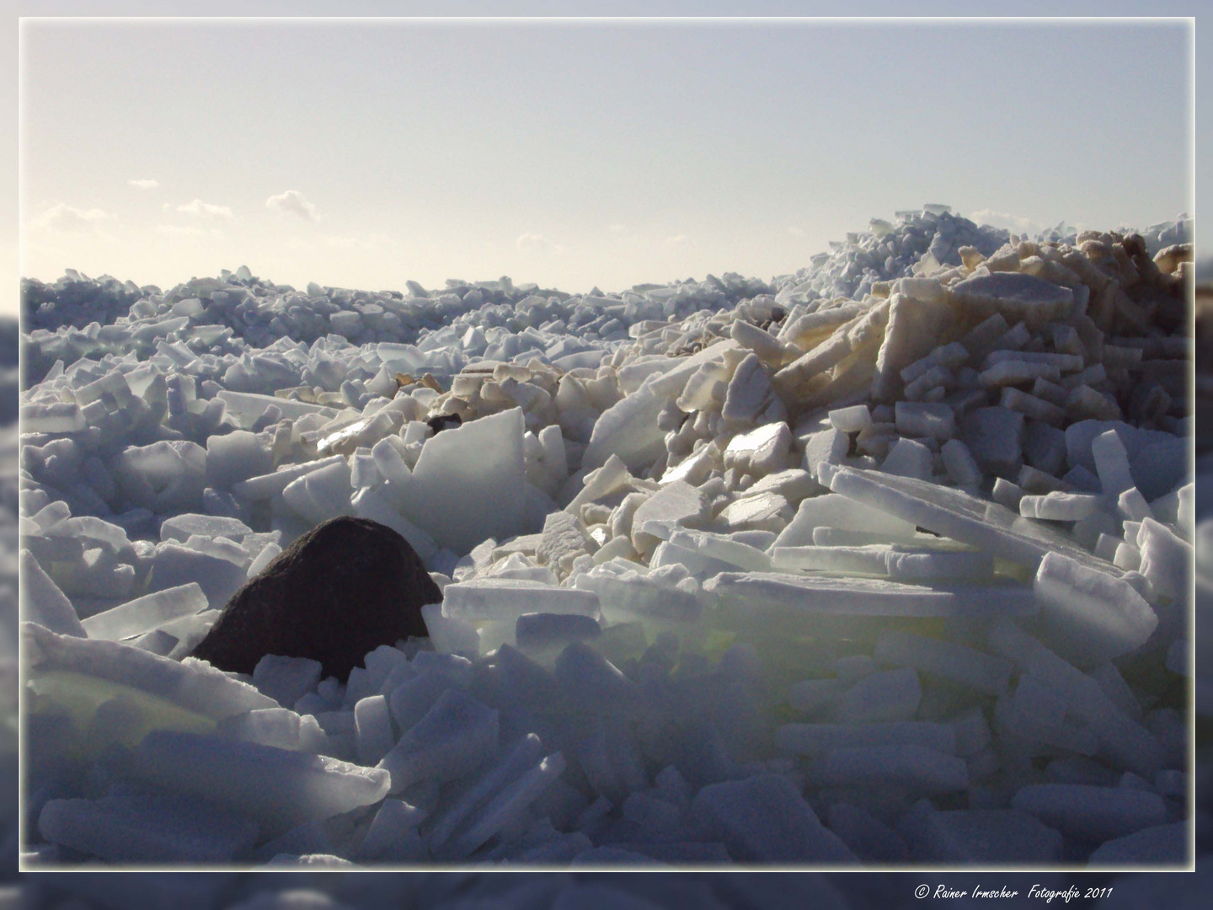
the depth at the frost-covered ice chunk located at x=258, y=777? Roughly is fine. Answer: The range from the camera to the frost-covered ice chunk located at x=258, y=777 is 3.5 m.
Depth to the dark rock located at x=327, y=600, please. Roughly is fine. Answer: Looking through the camera, the dark rock located at x=327, y=600 is about 4.5 m away.
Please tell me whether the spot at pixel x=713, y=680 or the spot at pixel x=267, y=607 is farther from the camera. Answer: In this photo, of the spot at pixel x=713, y=680 and the spot at pixel x=267, y=607, the more distant one is the spot at pixel x=267, y=607.
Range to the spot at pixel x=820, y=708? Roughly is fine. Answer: Looking through the camera, the spot at pixel x=820, y=708 is about 4.0 m away.
